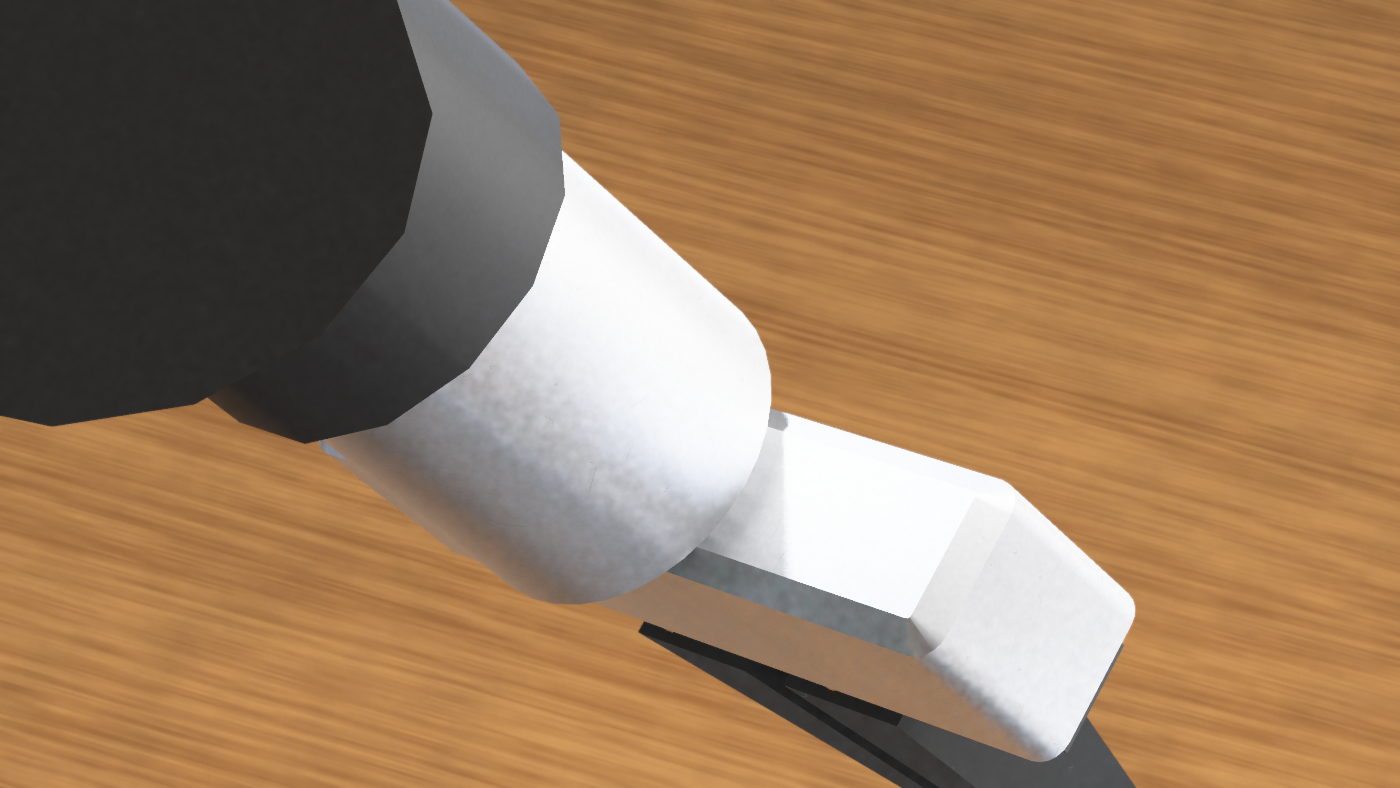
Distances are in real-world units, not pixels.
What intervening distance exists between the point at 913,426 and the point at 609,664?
0.274m

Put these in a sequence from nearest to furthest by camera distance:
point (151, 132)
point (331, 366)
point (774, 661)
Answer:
point (151, 132)
point (331, 366)
point (774, 661)

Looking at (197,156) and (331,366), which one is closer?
(197,156)

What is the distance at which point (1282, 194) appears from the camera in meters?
3.047

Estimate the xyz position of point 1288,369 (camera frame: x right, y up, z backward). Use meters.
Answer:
(0.350, 0.015, -2.910)

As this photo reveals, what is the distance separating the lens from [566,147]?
3069 millimetres

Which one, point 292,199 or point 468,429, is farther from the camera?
point 468,429

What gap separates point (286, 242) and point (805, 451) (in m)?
0.113

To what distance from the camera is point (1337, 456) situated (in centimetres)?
284.8

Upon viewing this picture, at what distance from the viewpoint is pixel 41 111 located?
565 millimetres

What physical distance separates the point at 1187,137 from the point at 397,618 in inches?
26.32

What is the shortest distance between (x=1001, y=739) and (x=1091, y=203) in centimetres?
237.6

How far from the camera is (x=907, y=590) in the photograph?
654 millimetres

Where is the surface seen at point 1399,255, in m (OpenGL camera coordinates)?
(0.429, 0.085, -3.000)

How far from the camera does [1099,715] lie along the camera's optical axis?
2.670 metres

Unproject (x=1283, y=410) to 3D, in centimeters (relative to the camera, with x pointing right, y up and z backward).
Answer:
(34.3, -1.0, -288.0)

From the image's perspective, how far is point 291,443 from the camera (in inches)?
111.67

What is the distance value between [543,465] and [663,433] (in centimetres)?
1.8

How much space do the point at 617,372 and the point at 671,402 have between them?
0.012 m

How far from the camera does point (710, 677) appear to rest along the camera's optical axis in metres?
2.687

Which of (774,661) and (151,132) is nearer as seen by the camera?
(151,132)

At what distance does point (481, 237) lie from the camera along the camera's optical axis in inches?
24.55

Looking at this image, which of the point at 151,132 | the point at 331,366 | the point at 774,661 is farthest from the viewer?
the point at 774,661
